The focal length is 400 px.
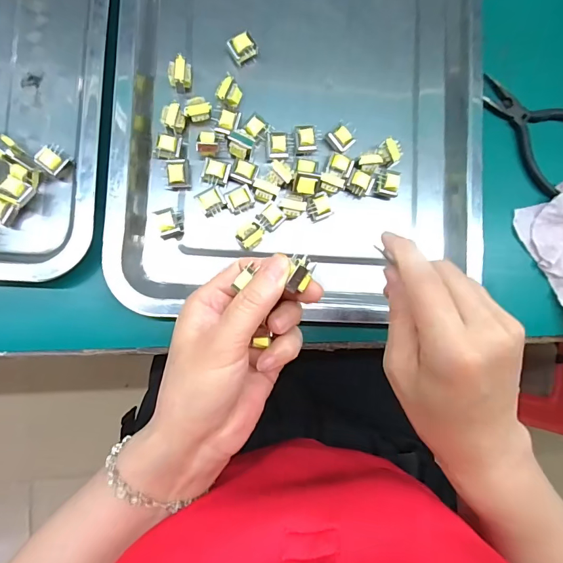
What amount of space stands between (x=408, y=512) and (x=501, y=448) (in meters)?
0.06

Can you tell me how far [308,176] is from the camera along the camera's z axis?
0.30 meters

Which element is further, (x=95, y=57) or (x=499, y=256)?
(x=499, y=256)

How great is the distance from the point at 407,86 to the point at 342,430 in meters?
0.33

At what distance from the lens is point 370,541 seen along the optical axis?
20.0 cm

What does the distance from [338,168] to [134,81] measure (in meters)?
0.17

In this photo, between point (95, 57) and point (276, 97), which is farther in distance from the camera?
point (276, 97)

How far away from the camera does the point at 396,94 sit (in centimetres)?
34.2

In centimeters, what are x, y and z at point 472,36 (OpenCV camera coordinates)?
(16.0, -20.6, 33.6)

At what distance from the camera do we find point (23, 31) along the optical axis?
31.2 cm

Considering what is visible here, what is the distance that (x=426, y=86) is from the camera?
34.2 cm

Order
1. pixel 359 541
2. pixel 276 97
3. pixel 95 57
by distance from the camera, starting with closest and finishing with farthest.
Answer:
pixel 359 541, pixel 95 57, pixel 276 97

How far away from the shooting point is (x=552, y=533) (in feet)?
0.80

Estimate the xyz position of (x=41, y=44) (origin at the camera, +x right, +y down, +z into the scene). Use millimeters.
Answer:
(-187, -184, 311)

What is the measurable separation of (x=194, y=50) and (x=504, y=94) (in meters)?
0.27

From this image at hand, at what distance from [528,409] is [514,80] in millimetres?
657

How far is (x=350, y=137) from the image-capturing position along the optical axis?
318 mm

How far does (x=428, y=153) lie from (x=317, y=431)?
0.28m

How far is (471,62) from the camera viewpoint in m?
0.33

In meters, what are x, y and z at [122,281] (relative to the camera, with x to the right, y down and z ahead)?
(-0.115, 0.000, 0.289)

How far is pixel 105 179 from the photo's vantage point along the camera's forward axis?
0.29 m

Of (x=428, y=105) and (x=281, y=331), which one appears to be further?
(x=428, y=105)

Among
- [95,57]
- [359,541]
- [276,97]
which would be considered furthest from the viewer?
[276,97]
